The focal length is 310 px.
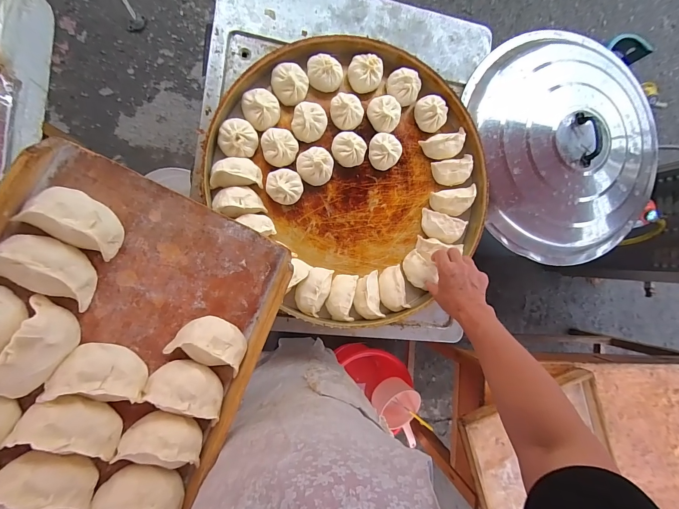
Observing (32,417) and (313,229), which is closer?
(32,417)

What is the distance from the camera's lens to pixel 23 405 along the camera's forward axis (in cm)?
31.9

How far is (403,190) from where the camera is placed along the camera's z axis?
25.84 inches

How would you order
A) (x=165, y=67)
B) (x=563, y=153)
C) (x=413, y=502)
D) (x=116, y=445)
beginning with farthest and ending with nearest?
(x=165, y=67)
(x=563, y=153)
(x=116, y=445)
(x=413, y=502)

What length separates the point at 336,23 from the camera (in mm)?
661

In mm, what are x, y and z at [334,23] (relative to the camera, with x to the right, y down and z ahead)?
(-10, -488, 661)

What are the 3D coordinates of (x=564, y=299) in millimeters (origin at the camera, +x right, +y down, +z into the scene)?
(1097, 217, 1524)

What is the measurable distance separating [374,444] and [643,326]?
6.519 feet

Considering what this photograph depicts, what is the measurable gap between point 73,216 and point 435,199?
1.880 feet

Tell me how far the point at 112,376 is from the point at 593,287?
1.946m

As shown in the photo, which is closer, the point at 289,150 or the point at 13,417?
the point at 13,417

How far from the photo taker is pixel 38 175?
32.4 centimetres

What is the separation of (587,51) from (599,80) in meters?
0.074

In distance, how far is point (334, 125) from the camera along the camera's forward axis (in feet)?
2.054

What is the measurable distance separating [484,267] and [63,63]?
193.2cm

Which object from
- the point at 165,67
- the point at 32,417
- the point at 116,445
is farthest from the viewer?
the point at 165,67

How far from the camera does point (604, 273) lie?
1.300 meters

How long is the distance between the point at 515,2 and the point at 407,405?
1789 mm

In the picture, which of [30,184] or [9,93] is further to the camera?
[9,93]

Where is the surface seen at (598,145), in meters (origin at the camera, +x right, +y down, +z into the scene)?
(0.555, -0.234, 0.670)

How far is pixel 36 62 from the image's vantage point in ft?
1.767

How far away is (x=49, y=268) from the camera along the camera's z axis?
30.9 centimetres

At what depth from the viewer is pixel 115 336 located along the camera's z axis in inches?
14.34
